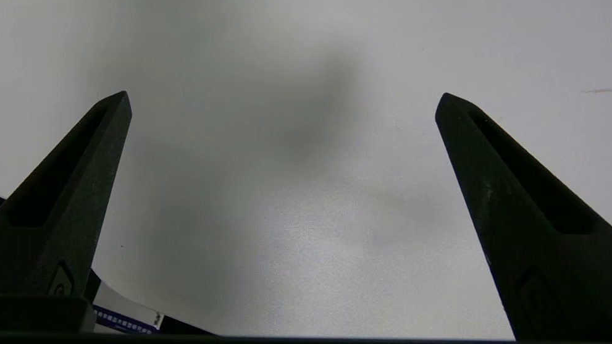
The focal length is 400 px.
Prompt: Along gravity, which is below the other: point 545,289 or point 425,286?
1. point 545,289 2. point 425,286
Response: 2

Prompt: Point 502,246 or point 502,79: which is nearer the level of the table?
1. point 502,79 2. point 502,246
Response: 1

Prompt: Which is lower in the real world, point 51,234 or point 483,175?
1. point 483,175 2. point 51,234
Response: 1

